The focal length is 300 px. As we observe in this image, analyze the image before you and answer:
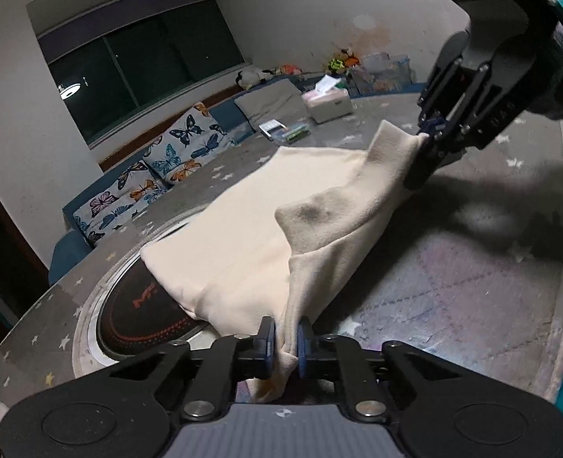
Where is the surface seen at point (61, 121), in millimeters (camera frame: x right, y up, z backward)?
(-1571, 809, -1578)

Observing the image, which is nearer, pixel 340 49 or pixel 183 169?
pixel 183 169

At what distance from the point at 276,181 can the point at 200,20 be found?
3422 millimetres

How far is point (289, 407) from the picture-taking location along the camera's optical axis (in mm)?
58

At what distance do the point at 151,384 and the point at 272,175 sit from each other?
0.36m

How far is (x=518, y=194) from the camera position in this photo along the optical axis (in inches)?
7.68

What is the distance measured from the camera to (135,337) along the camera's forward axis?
0.25m

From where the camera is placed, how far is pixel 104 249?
0.50m

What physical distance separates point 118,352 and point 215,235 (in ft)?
0.55

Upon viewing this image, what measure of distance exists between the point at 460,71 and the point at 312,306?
0.20m

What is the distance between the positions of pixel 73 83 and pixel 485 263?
3178mm

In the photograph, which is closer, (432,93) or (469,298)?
(469,298)

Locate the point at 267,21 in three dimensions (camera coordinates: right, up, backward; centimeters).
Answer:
(-15.6, 217.6, -252.4)

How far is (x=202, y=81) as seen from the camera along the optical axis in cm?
273.8

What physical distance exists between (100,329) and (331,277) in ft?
0.93

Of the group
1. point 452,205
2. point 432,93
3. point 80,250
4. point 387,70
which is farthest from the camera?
point 387,70

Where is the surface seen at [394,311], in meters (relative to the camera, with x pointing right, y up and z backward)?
(0.069, -0.049, -0.165)

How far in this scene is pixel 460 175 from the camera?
0.822ft

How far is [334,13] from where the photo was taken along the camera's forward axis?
79.28 inches

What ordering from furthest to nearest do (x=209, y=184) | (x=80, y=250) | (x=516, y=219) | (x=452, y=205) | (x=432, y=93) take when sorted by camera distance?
(x=80, y=250) > (x=209, y=184) > (x=452, y=205) > (x=432, y=93) > (x=516, y=219)

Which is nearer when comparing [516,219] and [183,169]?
[516,219]

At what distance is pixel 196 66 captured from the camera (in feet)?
9.23

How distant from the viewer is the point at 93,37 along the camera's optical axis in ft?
6.59
